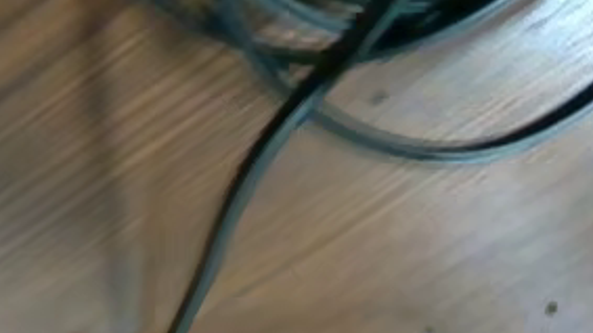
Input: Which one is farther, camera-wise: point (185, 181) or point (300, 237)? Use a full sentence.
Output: Of point (185, 181) and point (300, 237), the one farther from the camera is point (300, 237).
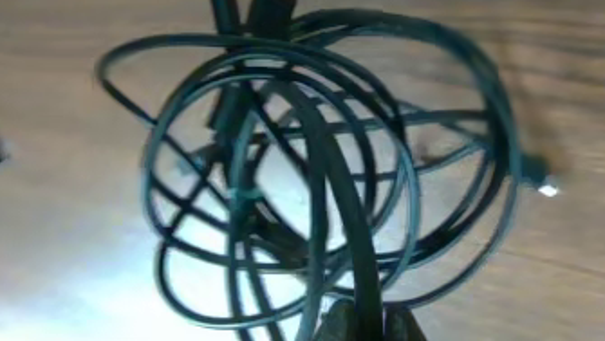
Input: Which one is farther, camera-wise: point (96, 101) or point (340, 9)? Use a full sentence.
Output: Of point (96, 101) and point (340, 9), the one farther from the camera is point (96, 101).
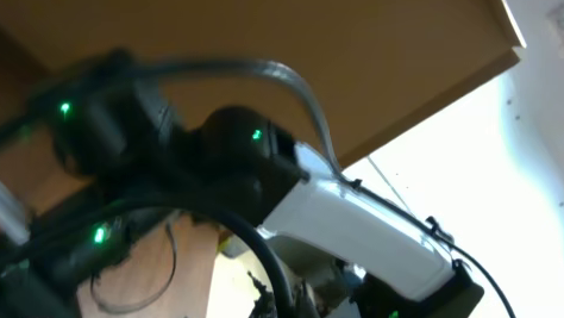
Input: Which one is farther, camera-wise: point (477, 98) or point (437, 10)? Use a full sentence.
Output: Of point (477, 98) and point (437, 10), the one farther from the camera is point (477, 98).
